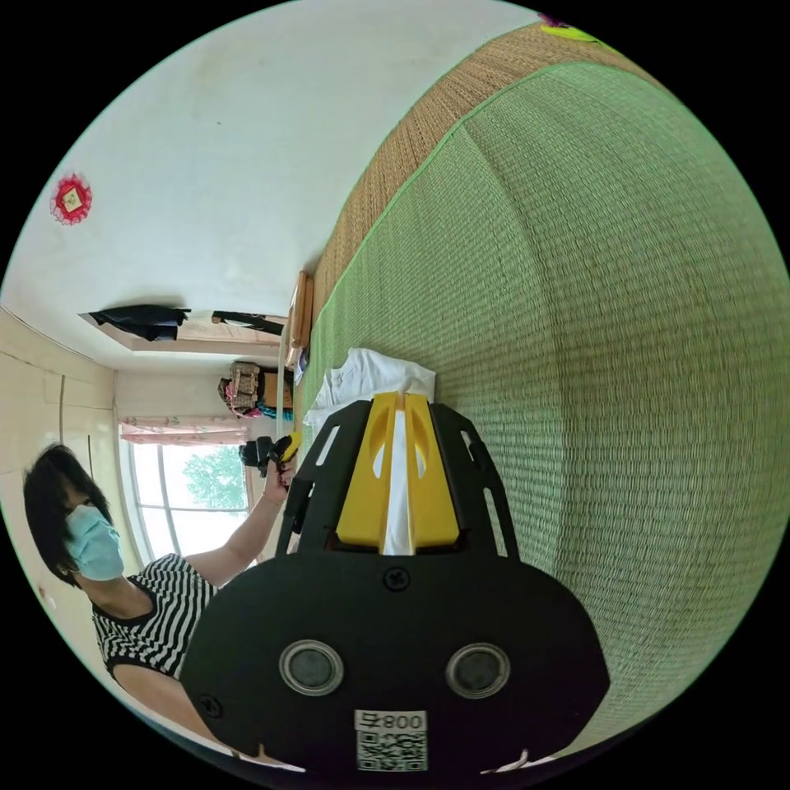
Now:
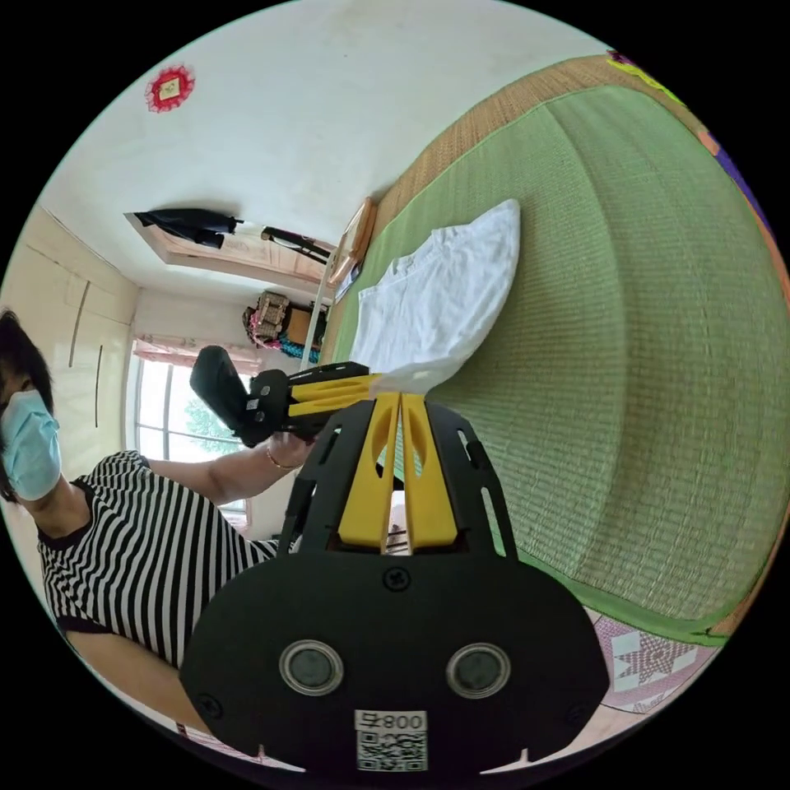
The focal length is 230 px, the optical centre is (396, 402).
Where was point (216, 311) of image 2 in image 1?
[193, 385]
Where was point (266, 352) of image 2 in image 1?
[248, 421]
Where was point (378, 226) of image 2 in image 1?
[317, 304]
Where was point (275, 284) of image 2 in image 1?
[241, 355]
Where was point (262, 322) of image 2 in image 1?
[237, 394]
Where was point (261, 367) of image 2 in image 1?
[247, 435]
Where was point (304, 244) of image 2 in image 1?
[255, 322]
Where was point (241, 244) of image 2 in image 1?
[198, 326]
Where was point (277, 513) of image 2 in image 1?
hidden
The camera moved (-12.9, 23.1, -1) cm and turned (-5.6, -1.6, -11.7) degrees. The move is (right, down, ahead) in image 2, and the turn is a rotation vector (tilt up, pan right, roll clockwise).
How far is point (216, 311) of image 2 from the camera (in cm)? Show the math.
In image 1: (193, 385)
Lens distortion: too large to triangulate
Depth ≈ 243.1 cm
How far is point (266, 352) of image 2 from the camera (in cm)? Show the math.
In image 1: (248, 421)
Lens distortion: too large to triangulate
Depth ≈ 284.5 cm
